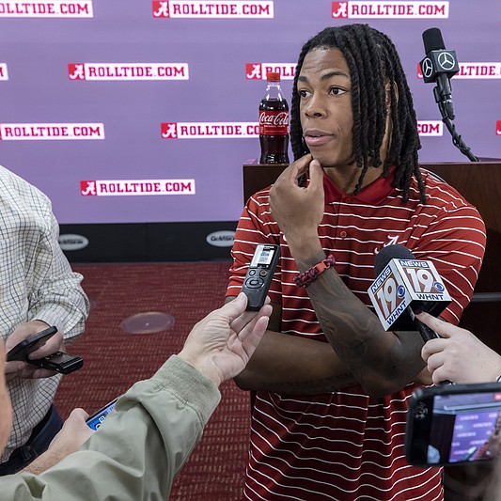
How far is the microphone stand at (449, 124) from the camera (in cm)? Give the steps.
Opposite edges: (438, 86), (468, 159)
Physical size across the view ≈ 20.1 cm
Size in pixels = sqrt((468 - 438)^2 + (159 - 86)^2) = 79 px
Focal length ≈ 580 px
Depth = focal length * physical size / size in pixels = 580 * 20.1 / 79 = 147.6 cm
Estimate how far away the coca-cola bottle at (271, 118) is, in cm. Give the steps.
Opposite edges: (274, 71), (273, 164)
Physical size across the view ≈ 27.7 cm
Size in pixels = sqrt((274 - 273)^2 + (164 - 71)^2) = 93 px
Depth = focal length * physical size / size in pixels = 580 * 27.7 / 93 = 172.8 cm
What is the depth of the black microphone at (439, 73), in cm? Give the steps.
Opposite edges: (429, 28), (452, 120)
Physical size across the view ≈ 24.3 cm
Size in pixels = sqrt((452 - 429)^2 + (120 - 28)^2) = 95 px
Depth = focal length * physical size / size in pixels = 580 * 24.3 / 95 = 148.4 cm
